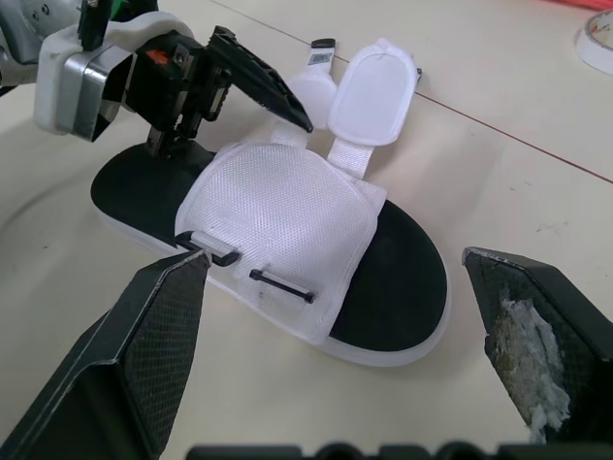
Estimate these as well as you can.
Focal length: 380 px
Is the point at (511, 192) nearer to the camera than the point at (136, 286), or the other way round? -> Going with the point at (136, 286).
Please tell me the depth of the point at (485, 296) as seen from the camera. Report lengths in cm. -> I'd say 9.1cm.
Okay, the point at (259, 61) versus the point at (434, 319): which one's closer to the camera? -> The point at (434, 319), it seems.
